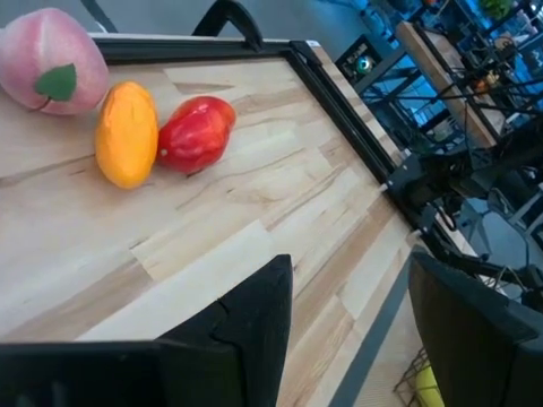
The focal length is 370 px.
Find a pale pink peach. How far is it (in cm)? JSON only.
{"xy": [43, 41], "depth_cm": 27.6}
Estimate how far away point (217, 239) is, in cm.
38.1
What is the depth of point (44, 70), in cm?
27.4
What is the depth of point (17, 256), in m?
0.255
